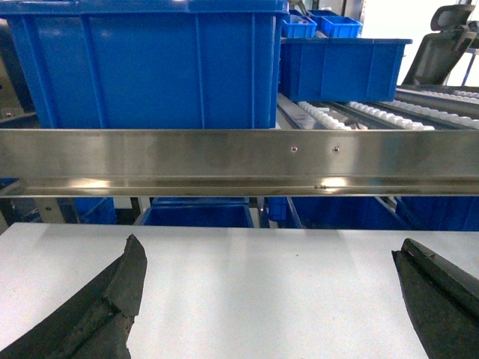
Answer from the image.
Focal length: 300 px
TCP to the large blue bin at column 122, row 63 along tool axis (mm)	327
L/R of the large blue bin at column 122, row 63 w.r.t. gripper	left
